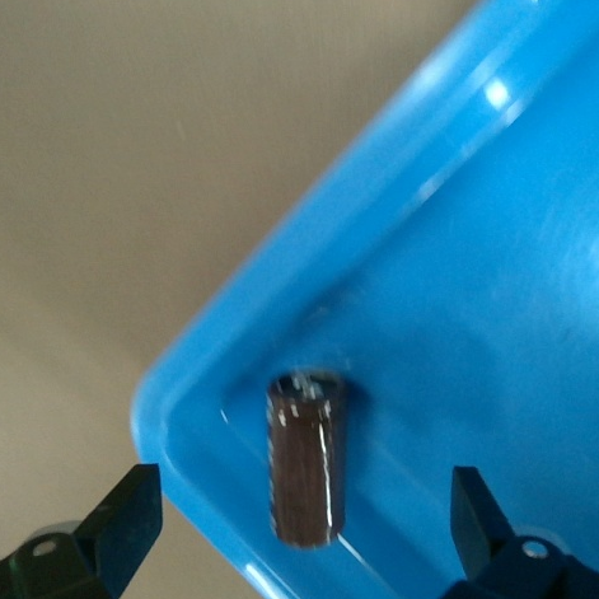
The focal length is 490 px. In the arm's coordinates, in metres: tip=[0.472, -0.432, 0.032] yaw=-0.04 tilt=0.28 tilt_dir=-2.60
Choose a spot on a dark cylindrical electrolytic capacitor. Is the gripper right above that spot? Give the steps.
Dark cylindrical electrolytic capacitor: pixel (304, 461)
Where the gripper would land: (307, 490)
Offset right in the image ≈ 0.000 m
Offset up in the image ≈ 0.011 m
Image right, in the arm's axes = (cos(yaw), sin(yaw)) = (cos(-0.04), sin(-0.04)) = (0.999, -0.040)
Image up, in the arm's axes = (-sin(yaw), cos(yaw)) = (0.040, 0.999)
Move = offset right × image right + offset up × image up = 0.000 × (0.999, -0.040) + 0.011 × (0.040, 0.999) = (0.000, 0.011) m
Goal = tip + move = (0.472, -0.432) + (0.000, 0.011) = (0.472, -0.421) m
Distance to move = √(0.000² + 0.011²) = 0.011 m
Lined up (within 0.02 m)? 0.011 < 0.02, so yes
